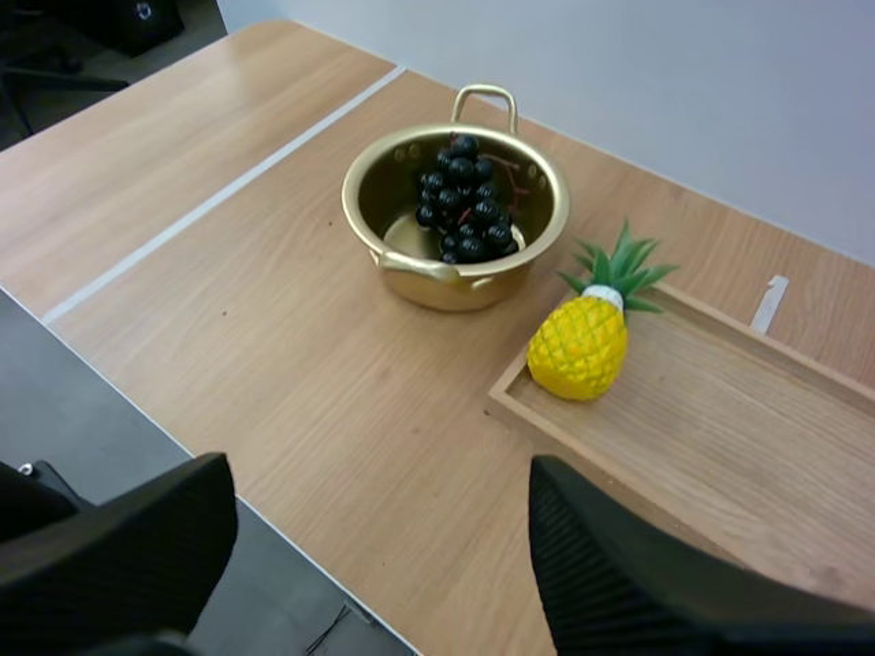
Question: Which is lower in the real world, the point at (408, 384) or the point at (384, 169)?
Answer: the point at (408, 384)

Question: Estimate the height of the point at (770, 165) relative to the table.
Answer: 5.0 centimetres

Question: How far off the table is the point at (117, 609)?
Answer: 24.6 centimetres

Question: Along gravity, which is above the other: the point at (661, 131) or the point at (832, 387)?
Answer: the point at (661, 131)

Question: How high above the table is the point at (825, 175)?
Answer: 5.9 centimetres

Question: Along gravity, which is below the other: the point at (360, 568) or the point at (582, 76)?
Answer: the point at (360, 568)

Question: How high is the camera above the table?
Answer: 33.2 centimetres

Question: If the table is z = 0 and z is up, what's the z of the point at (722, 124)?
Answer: 6.9 centimetres

